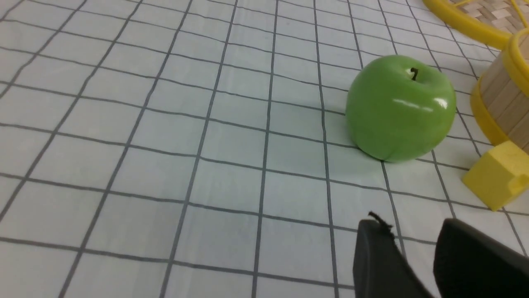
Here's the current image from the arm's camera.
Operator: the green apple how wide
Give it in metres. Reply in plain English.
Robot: Just about 0.077 m.
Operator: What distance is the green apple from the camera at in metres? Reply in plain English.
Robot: Close to 0.259 m.
